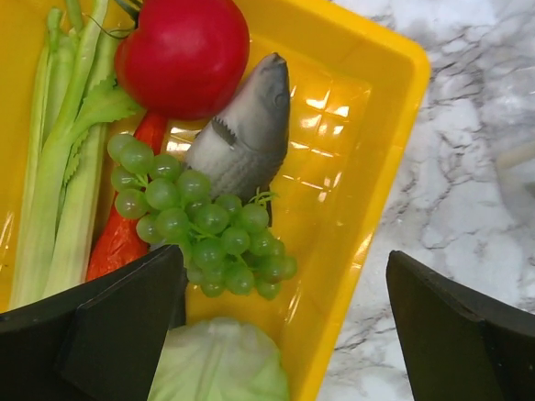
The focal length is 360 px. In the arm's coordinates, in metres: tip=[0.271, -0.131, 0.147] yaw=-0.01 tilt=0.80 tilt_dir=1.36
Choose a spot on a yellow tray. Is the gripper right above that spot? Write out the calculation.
Yellow tray: at (360, 76)
Where the gripper would land: (260, 231)
Offset right in the picture ≈ 0.080 m
Offset up in the picture ≈ 0.110 m
Picture right, in the arm's axes = (cos(yaw), sin(yaw)) = (cos(-0.01), sin(-0.01)) = (1.000, -0.010)
Picture up, in the arm's axes = (-sin(yaw), cos(yaw)) = (0.010, 1.000)
Move = offset right × picture right + offset up × picture up = 0.080 × (1.000, -0.010) + 0.110 × (0.010, 1.000) = (0.081, 0.109) m
New position = tip + move = (0.271, -0.131) + (0.081, 0.109) = (0.352, -0.022) m
Distance to move = √(0.081² + 0.109²) = 0.136 m
Lined up (within 0.02 m)? 0.136 ≥ 0.02, so no
